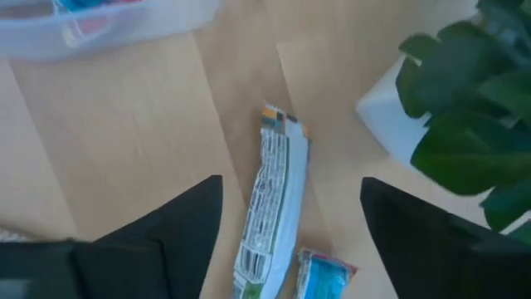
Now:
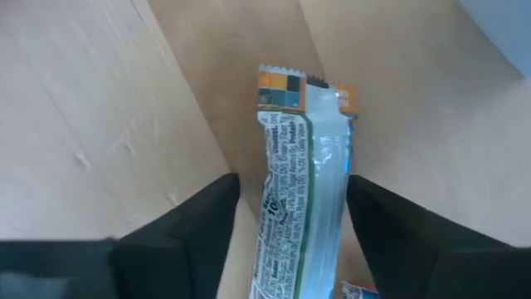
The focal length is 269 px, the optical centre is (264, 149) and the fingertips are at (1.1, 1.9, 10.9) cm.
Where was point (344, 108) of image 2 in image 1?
[305, 134]
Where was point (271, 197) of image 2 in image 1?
[262, 181]
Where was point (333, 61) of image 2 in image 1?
[299, 109]
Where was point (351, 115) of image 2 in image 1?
[308, 138]
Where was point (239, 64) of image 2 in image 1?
[248, 103]
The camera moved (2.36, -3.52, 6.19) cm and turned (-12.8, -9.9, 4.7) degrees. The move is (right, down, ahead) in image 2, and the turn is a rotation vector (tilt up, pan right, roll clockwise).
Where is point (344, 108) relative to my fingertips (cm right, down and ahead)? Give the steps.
In image 1: (305, 134)
Lens distortion: small
Corrected for the turn = (305, 134) rotated by (12.8, 9.9, -4.7) degrees = (353, 64)
Disparity in y = 64 - 108 = -44 px
Pixels from centre = 64 - 149 = -85 px
Depth = (focal length × move down - pixels from centre × move ahead) / disparity = (269 × (-3.52) - (-85) × 6.19) / (-44) = (-946.88 - (-526.15)) / (-44) = -420.73 / (-44) = 9.6 cm
Right of the camera = (x - centre x) × depth / focal length = (344 - 264) × 9.6 / 269 = 2.9 cm
Down from the camera = (y - centre y) × depth / focal length = (108 - 149) × 9.6 / 269 = -1.5 cm
Offset = (right, down, depth) - fingertips = (2.9, -1.5, 9.6) - (1.1, 1.9, 10.9) = (1.8, -3.4, -1.3) cm
Between the fingers? no
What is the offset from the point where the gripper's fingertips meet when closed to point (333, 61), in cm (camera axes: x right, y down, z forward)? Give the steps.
In image 1: (299, 109)
Lens distortion: small
Corrected for the turn = (299, 109) rotated by (12.8, 9.9, -4.7) degrees = (345, 36)
Disparity in y = 36 - 61 = -25 px
Pixels from centre = 36 - 149 = -113 px
Depth = (focal length × move down - pixels from centre × move ahead) / disparity = (269 × (-3.52) - (-113) × 6.19) / (-25) = (-946.88 - (-699.47)) / (-25) = -247.41 / (-25) = 9.9 cm
Right of the camera = (x - centre x) × depth / focal length = (333 - 264) × 9.9 / 269 = 2.5 cm
Down from the camera = (y - centre y) × depth / focal length = (61 - 149) × 9.9 / 269 = -3.2 cm
Offset = (right, down, depth) - fingertips = (2.5, -3.2, 9.9) - (1.1, 1.9, 10.9) = (1.4, -5.1, -1.0) cm
Between the fingers? no
